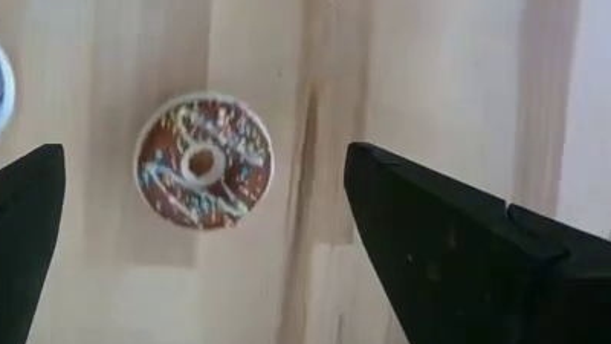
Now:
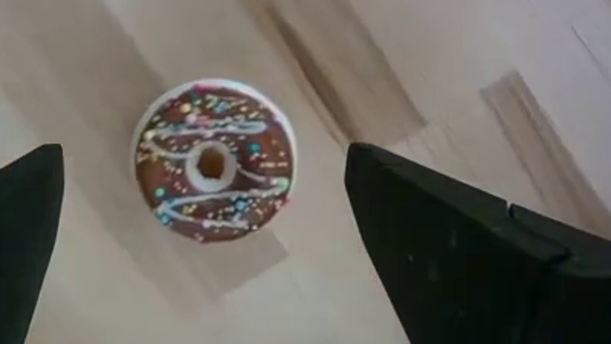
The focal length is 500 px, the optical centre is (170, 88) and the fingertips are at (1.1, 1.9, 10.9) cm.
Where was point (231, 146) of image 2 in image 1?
[229, 160]
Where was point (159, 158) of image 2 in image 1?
[177, 132]
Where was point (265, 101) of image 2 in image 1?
[270, 147]
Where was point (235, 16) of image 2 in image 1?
[289, 78]
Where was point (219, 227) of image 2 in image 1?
[178, 208]
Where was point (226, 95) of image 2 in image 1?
[252, 125]
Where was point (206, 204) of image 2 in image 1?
[181, 186]
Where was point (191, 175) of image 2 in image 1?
[184, 160]
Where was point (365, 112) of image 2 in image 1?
[321, 206]
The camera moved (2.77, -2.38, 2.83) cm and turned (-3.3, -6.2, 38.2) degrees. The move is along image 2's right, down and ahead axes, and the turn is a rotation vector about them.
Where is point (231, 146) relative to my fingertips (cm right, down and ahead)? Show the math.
In image 1: (229, 160)
Lens distortion: small
Without the rotation = (229, 160) rotated by (3.3, 6.2, -38.2) degrees = (304, 64)
Shift in y = 64 - 146 = -82 px
Pixels from centre = 64 - 88 = -24 px
Depth = (focal length * move down - pixels from centre * move ahead) / shift = (500 * (-2.38) - (-24) * 2.83) / (-82) = (-1190 - (-67.92)) / (-82) = -1122.08 / (-82) = 13.7 cm
Right of the camera = (x - centre x) * depth / focal length = (231 - 170) * 13.7 / 500 = 1.7 cm
Down from the camera = (y - centre y) * depth / focal length = (146 - 88) * 13.7 / 500 = 1.6 cm
Offset = (right, down, depth) - fingertips = (1.7, 1.6, 13.7) - (1.1, 1.9, 10.9) = (0.6, -0.3, 2.8) cm
Would closing now pinch that exact spot? no
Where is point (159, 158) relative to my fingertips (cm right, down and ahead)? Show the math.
In image 1: (177, 132)
Lens distortion: small
Without the rotation = (177, 132) rotated by (3.3, 6.2, -38.2) degrees = (244, 74)
Shift in x = 244 - 159 = 85 px
Pixels from centre = 244 - 170 = 74 px
Depth = (focal length * move right - pixels from centre * move ahead) / shift = (500 * 2.77 - 74 * 2.83) / 85 = (1385 - 209.42) / 85 = 1175.58 / 85 = 13.8 cm
Right of the camera = (x - centre x) * depth / focal length = (159 - 170) * 13.8 / 500 = -0.3 cm
Down from the camera = (y - centre y) * depth / focal length = (158 - 88) * 13.8 / 500 = 1.9 cm
Offset = (right, down, depth) - fingertips = (-0.3, 1.9, 13.8) - (1.1, 1.9, 10.9) = (-1.4, 0.0, 2.9) cm
Would closing now pinch that exact spot? no
